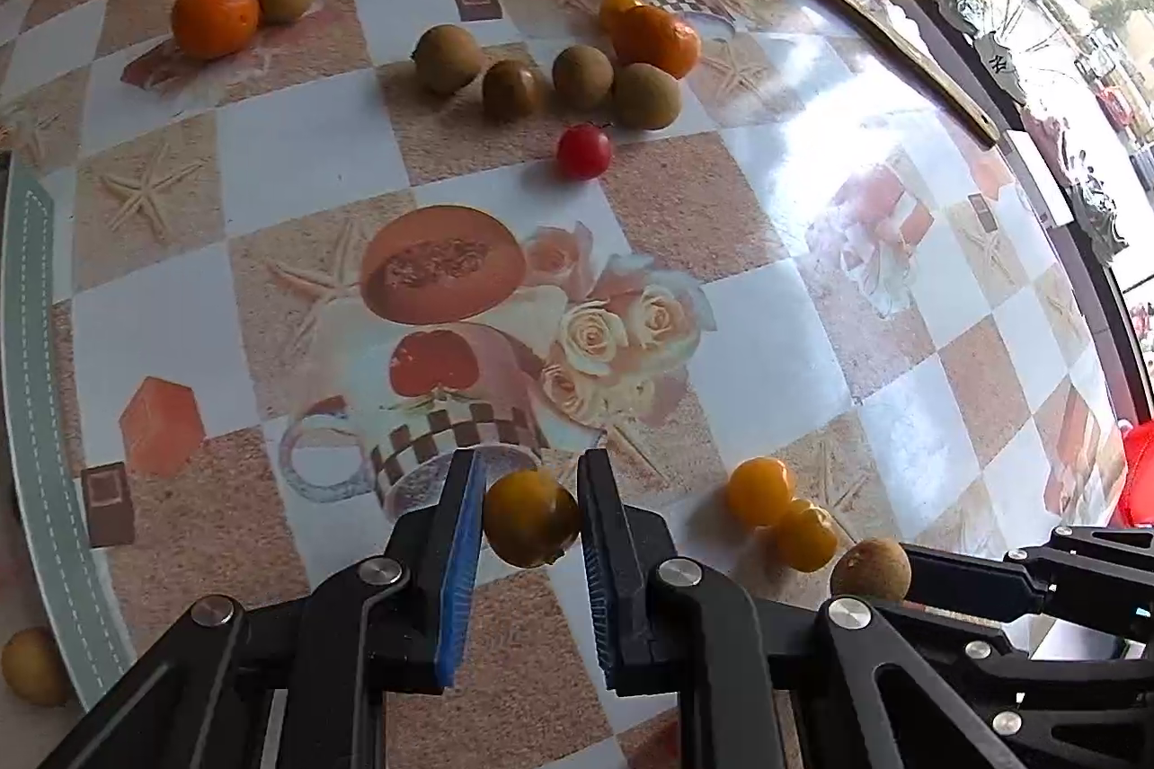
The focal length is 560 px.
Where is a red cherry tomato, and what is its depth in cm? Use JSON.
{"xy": [583, 149], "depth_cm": 18.5}
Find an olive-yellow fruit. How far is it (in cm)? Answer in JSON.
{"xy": [583, 72], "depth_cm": 19.2}
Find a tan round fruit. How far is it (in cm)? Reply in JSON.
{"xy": [448, 56], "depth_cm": 18.3}
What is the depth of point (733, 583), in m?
0.07
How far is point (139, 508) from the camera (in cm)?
13.0
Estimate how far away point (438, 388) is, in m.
0.16
